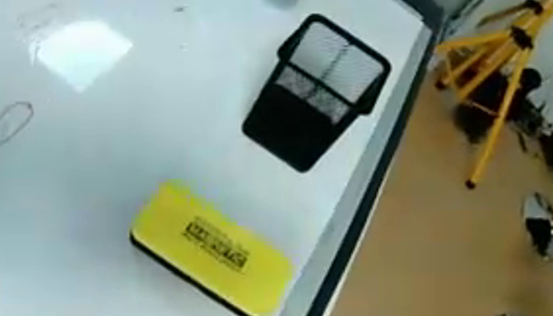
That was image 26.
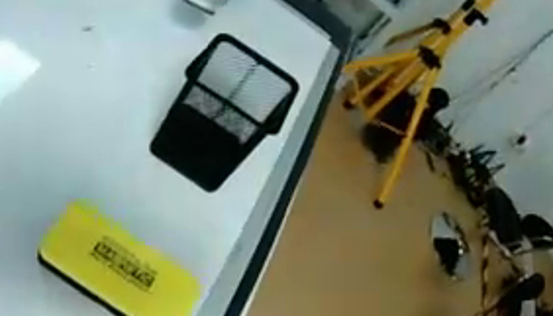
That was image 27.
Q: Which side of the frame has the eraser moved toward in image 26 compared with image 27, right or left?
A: right
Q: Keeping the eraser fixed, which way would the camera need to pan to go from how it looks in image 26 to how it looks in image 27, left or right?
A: right
